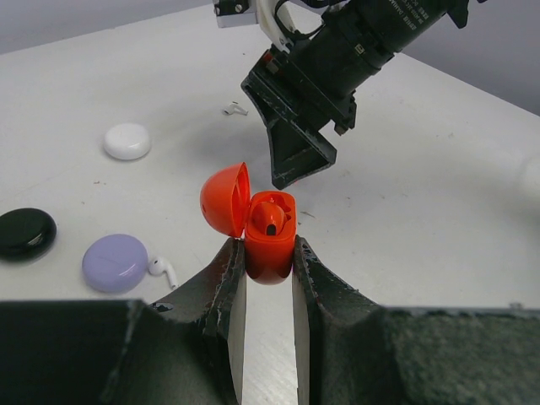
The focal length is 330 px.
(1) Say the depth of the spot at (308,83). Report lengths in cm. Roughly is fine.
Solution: 26 centimeters.
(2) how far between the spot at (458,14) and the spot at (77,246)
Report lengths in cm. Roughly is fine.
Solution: 35 centimeters.
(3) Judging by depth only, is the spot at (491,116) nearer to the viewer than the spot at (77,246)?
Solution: No.
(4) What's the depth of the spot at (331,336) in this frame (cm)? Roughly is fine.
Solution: 5 centimeters.
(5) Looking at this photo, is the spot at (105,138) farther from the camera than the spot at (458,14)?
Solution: Yes.
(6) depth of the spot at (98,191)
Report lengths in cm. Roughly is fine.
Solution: 33 centimeters.
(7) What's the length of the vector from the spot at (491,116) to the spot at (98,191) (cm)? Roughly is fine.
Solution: 60 centimeters.
